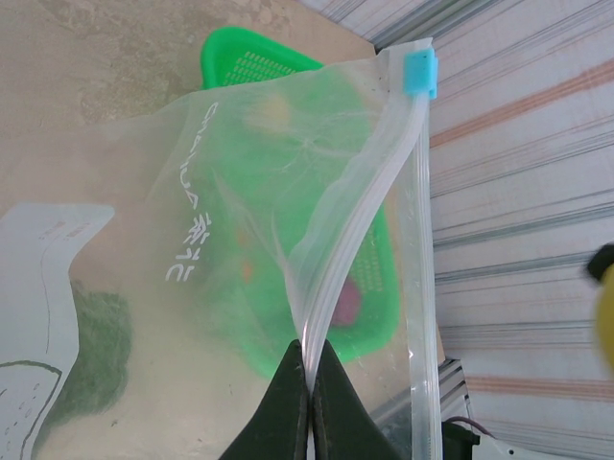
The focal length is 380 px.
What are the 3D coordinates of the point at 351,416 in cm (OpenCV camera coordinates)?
(0.8, 3.1, 6.1)

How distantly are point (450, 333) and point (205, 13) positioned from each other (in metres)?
0.76

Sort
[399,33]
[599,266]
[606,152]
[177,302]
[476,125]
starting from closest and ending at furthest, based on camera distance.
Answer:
[599,266]
[177,302]
[606,152]
[476,125]
[399,33]

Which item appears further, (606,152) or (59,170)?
(606,152)

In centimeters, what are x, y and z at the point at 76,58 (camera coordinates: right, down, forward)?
(-22.8, -17.0, 37.2)

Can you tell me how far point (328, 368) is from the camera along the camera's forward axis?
7.7cm

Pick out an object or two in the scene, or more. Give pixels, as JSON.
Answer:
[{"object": "light-blue slider", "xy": [420, 73]}]

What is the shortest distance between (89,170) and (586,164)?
75.4cm

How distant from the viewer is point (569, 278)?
0.66m

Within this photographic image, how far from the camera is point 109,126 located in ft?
1.25

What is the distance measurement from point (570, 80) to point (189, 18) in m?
0.64

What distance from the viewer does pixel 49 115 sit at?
0.34 meters

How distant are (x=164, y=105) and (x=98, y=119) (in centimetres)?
8.0

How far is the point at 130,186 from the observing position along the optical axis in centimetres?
37.6

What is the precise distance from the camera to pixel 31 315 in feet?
0.96

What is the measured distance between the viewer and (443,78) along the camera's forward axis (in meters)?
0.80

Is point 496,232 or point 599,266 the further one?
point 496,232

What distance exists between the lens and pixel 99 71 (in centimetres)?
38.5
